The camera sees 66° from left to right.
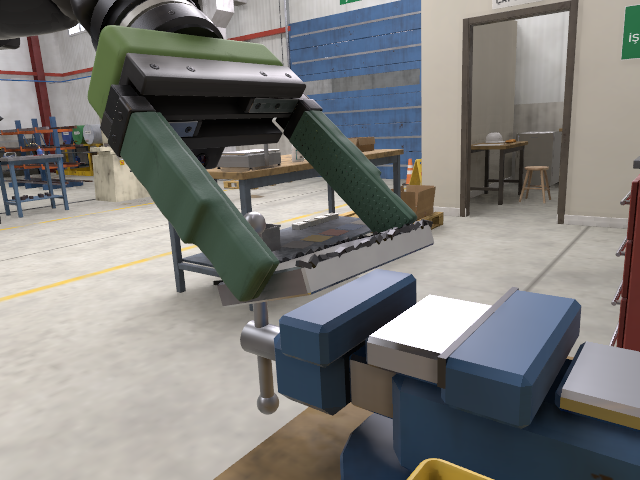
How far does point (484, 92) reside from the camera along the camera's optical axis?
7.132 m

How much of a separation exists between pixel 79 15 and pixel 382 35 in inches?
390.40

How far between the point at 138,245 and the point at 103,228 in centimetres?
133.9

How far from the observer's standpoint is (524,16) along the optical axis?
4967 mm

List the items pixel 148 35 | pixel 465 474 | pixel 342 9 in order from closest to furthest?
pixel 465 474 → pixel 148 35 → pixel 342 9

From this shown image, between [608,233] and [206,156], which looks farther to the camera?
[608,233]

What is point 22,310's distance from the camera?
11.008ft

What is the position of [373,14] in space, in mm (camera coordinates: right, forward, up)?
(1016, 9395, 4280)

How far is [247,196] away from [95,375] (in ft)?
4.126

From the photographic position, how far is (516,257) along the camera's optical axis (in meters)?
4.023

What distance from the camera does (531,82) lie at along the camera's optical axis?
26.456 ft

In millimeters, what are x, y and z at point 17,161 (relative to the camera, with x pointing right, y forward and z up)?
(-4431, 7250, 1150)

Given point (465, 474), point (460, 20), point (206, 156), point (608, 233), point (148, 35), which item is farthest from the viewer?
point (460, 20)

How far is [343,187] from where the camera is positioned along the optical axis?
11.79 inches

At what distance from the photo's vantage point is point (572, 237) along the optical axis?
4.576 meters

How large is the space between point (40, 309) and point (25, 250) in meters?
2.192

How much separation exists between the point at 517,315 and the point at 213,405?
6.499 ft

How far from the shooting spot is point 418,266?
3910mm

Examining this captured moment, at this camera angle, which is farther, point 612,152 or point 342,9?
point 342,9

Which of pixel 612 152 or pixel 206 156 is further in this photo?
pixel 612 152

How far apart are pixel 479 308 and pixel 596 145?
5.268 metres

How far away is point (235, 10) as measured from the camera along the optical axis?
11.528m

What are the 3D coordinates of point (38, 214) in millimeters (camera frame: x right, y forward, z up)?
(-4319, 7595, 391)
